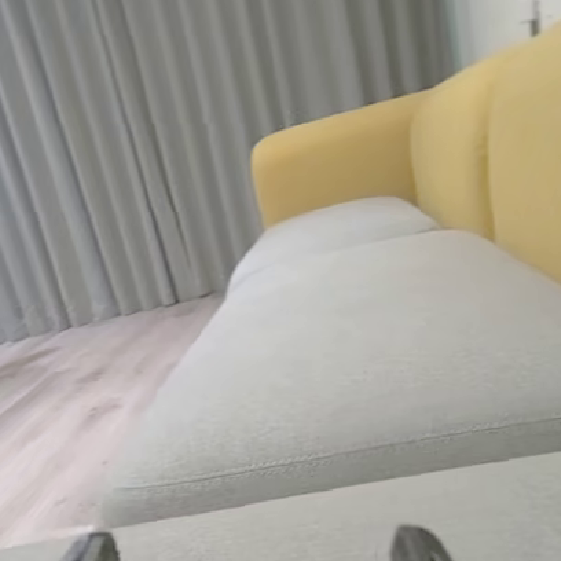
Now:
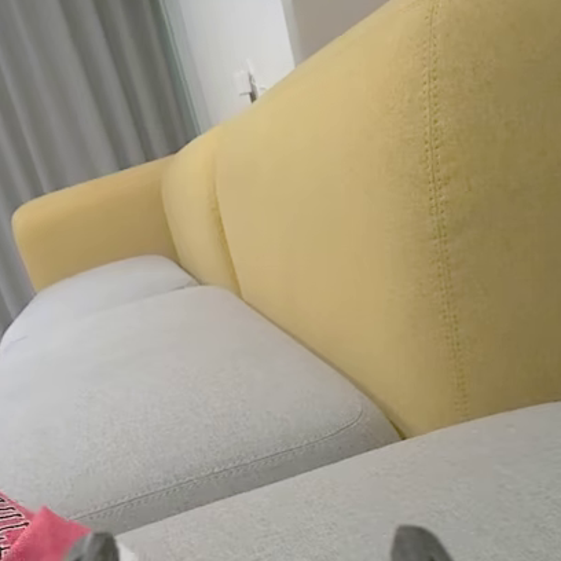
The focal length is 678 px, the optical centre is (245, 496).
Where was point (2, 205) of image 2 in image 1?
[242, 138]
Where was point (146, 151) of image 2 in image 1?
[396, 86]
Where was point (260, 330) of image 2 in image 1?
[534, 280]
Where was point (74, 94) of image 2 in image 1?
[331, 23]
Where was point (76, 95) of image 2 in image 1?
[332, 24]
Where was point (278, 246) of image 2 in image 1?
out of view
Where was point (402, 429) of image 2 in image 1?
out of view
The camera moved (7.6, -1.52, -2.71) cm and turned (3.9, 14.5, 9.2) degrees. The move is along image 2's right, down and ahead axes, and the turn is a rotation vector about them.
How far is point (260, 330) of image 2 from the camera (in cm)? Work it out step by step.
Same point in image 1: (534, 280)
Lens distortion: small
With the camera's turn undone = (534, 280) rotated by (-3.9, -14.5, -9.2) degrees = (314, 315)
Shift in x = 314 − 260 = 54 px
Pixels from centre = 314 − 245 = 69 px
Depth = (focal length × move right − pixels from centre × move ahead) ÷ shift = (678 × 7.6 − 69 × (-2.71)) ÷ 54 = (5152.8 − (-186.99)) ÷ 54 = 5339.79 ÷ 54 = 98.9 cm
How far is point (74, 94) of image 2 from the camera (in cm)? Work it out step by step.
Same point in image 1: (331, 23)
Lens distortion: too large to triangulate
Depth by eye ≈ 316.9 cm
